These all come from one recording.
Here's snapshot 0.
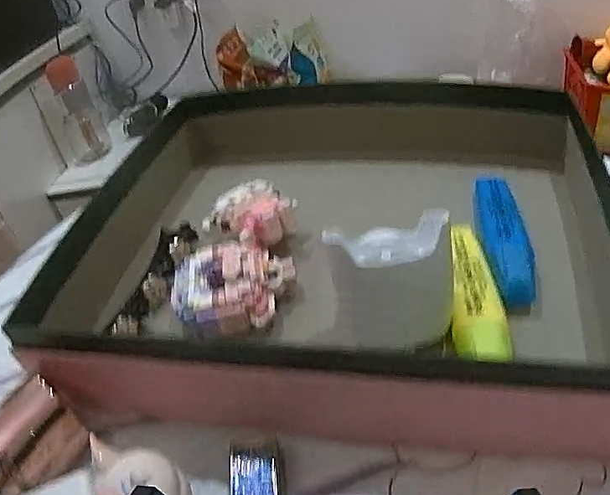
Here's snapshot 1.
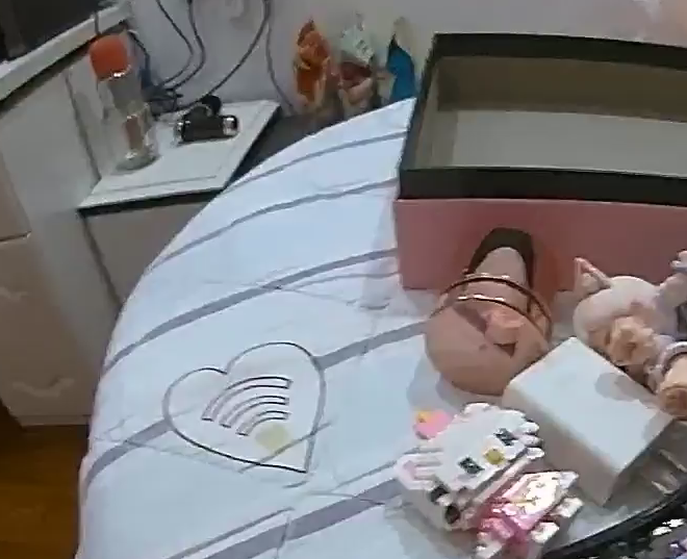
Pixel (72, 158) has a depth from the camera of 112 centimeters.
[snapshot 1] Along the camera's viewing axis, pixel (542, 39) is 44 centimeters out.
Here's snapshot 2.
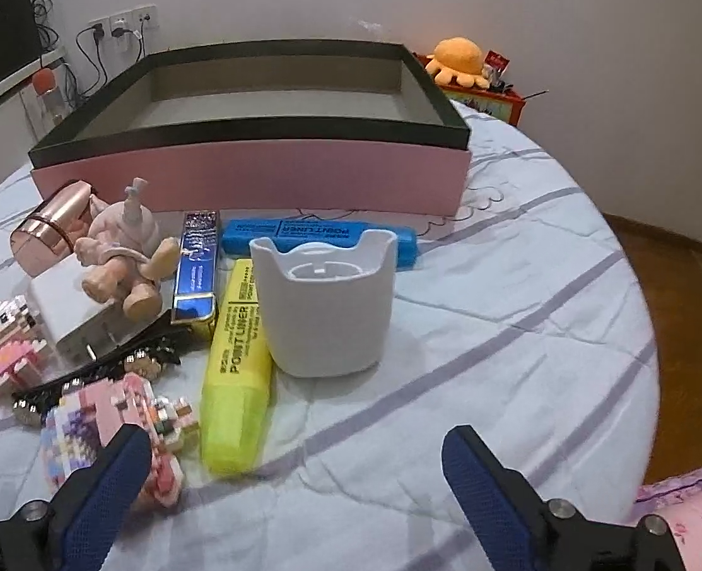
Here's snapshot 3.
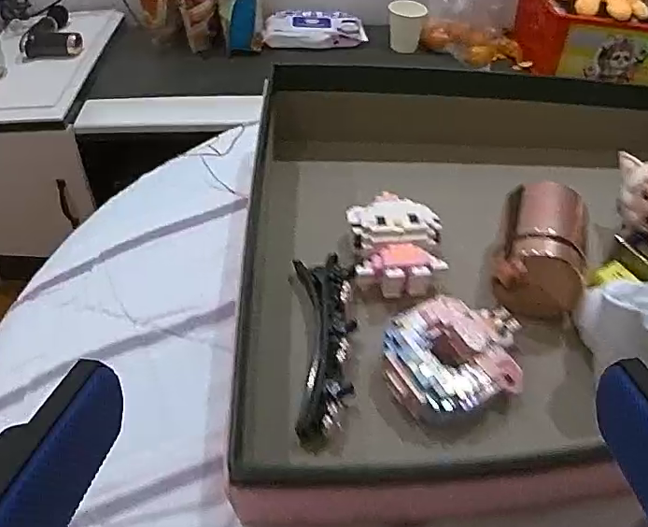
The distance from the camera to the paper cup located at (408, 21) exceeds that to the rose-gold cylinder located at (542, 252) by 77 centimeters.
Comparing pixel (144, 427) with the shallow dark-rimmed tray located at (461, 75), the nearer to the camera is pixel (144, 427).
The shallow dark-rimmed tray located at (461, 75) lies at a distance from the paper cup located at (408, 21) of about 78 centimeters.
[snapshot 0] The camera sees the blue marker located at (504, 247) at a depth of 25 centimeters.
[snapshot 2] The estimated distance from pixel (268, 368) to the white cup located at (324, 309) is 4 centimeters.
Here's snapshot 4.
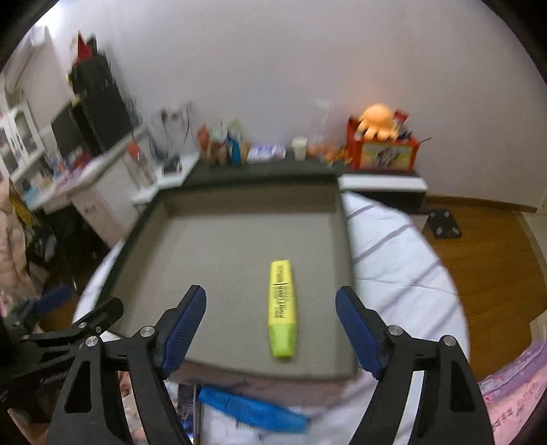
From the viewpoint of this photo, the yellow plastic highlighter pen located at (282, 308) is 20 centimeters away.
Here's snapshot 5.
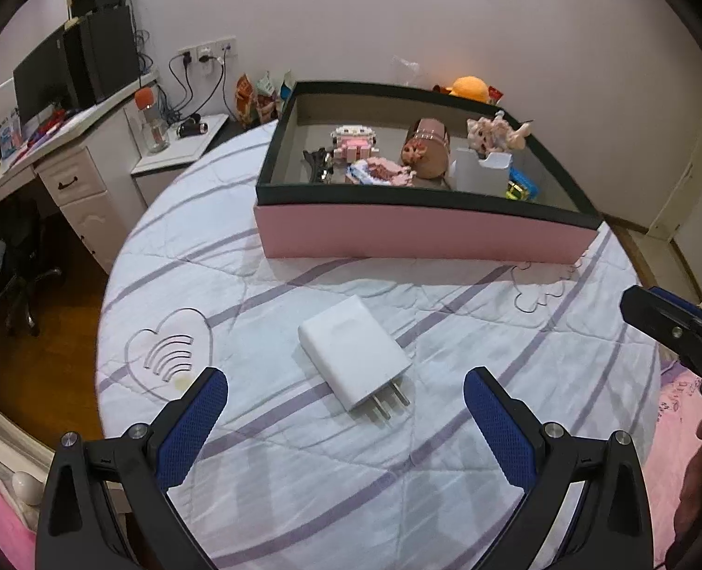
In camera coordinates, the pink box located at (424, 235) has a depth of 19 centimeters.
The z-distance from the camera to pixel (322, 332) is 14 centimeters.
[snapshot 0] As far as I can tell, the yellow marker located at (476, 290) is 23 centimeters from the camera.
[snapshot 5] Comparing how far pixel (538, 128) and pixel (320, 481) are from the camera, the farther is pixel (538, 128).
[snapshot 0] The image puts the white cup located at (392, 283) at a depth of 21 centimeters.
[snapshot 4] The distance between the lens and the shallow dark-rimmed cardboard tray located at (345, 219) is 21 centimeters.
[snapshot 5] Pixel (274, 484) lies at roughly 11 centimeters from the camera.
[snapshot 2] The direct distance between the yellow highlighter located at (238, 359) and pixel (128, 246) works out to 8 centimeters.
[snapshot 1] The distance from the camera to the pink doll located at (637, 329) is 20 centimeters.
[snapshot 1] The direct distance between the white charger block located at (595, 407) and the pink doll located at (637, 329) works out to 3 centimeters.
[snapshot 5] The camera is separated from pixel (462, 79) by 82 centimeters.
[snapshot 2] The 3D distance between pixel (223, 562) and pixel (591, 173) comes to 178 centimeters.
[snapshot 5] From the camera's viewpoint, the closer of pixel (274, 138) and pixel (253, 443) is pixel (253, 443).
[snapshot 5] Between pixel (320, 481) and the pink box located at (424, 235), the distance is 16 centimeters.
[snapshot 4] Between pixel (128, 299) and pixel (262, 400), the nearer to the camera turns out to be pixel (262, 400).
